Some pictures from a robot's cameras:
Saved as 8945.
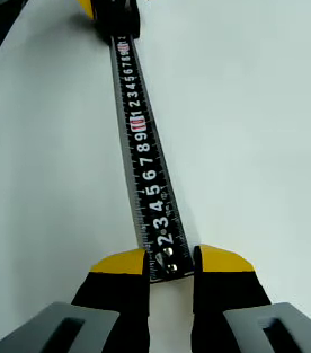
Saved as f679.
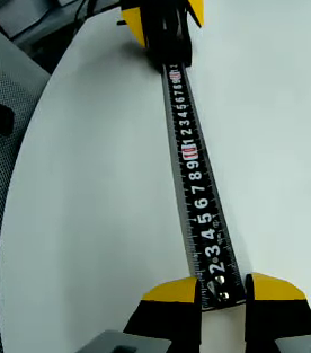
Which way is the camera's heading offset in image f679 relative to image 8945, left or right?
left

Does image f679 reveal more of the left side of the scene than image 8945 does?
yes

